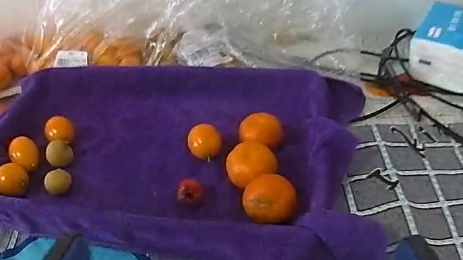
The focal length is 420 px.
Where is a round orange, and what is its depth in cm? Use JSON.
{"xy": [251, 160], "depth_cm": 33.7}
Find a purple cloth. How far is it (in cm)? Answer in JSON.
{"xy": [134, 118], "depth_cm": 43.8}
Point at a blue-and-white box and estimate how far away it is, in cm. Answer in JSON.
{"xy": [449, 38], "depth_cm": 43.8}
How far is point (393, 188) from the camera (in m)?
0.337
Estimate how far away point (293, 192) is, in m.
0.312
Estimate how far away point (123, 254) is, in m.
0.312
